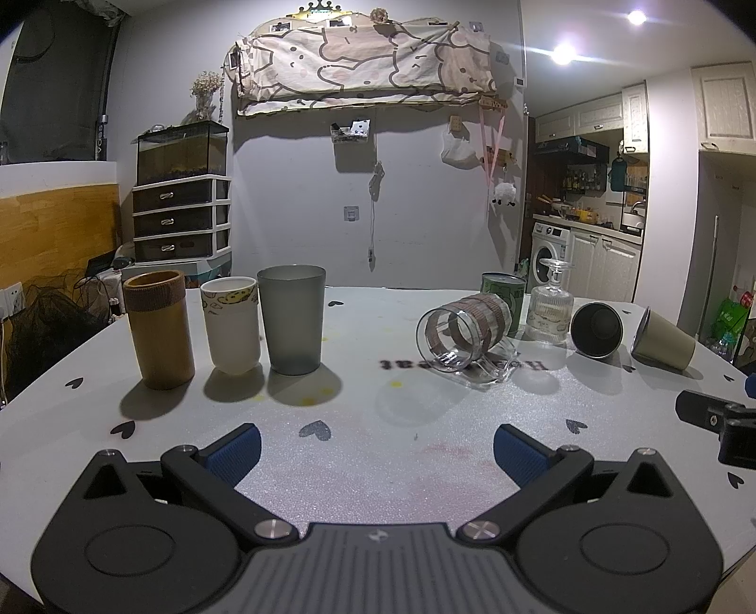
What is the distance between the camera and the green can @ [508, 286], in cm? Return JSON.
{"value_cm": 48.2}
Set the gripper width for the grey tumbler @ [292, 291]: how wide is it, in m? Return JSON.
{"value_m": 0.063}
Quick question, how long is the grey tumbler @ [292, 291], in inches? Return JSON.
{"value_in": 4.8}
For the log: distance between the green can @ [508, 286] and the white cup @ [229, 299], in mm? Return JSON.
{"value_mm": 372}
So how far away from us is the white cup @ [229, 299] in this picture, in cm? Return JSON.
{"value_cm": 32.6}
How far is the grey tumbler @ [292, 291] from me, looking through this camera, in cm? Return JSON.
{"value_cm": 33.9}
